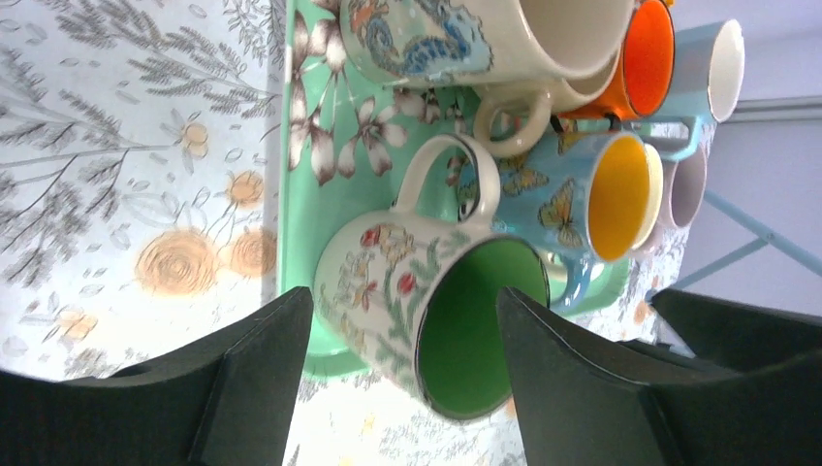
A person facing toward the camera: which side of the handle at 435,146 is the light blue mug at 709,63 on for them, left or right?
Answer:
left
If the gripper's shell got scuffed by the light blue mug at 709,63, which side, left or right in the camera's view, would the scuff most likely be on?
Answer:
right
